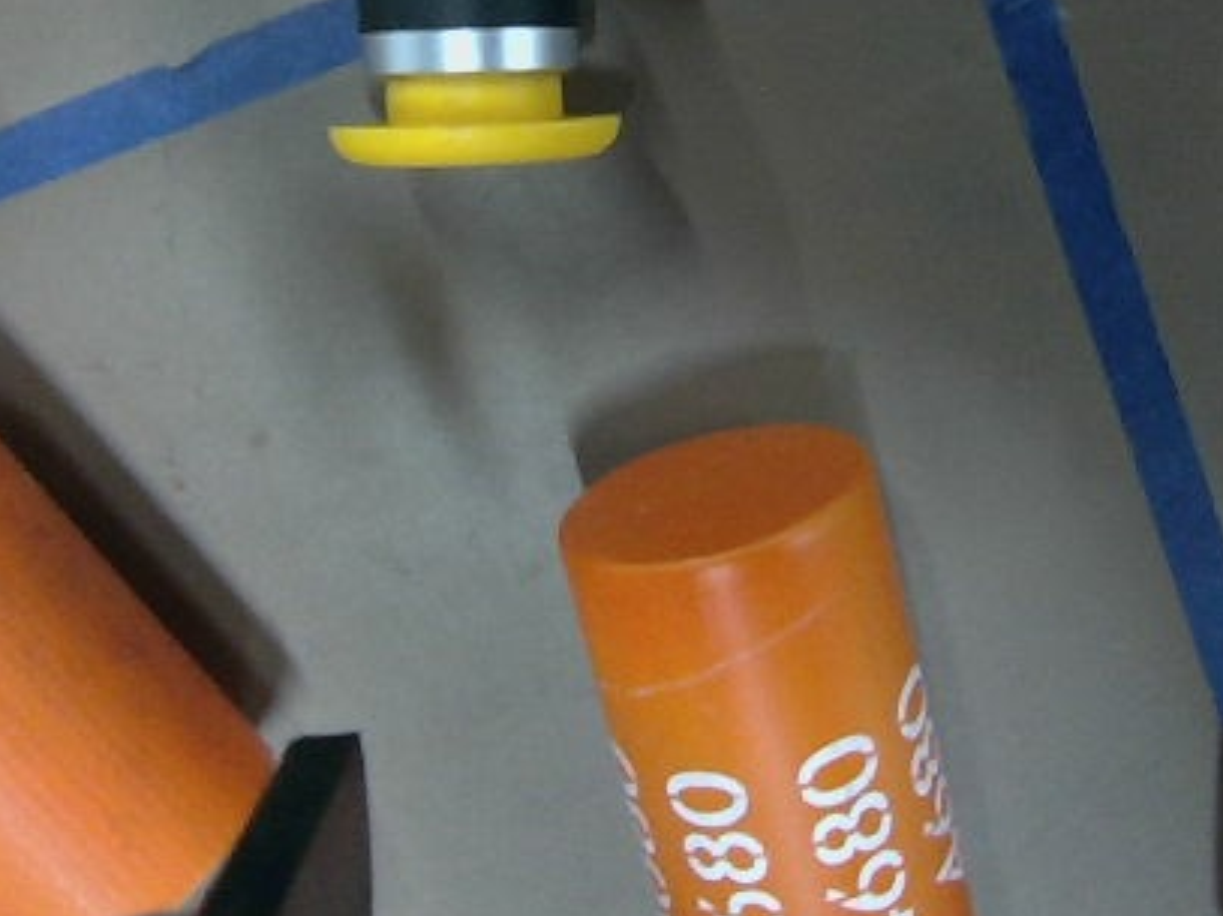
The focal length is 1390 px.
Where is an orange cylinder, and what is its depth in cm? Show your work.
Location: (734, 569)
Opposite edges: (619, 756), (923, 685)
Span in the image = √((923 - 619)² + (756 - 685)²) = 312 px
Actual span ≈ 4.4 cm
Distance = focal length × actual span / span in the image = 1390 × 4.4 / 312 = 19.6 cm
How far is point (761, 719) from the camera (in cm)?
18.4
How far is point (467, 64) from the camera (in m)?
0.178
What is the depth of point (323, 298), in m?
0.214
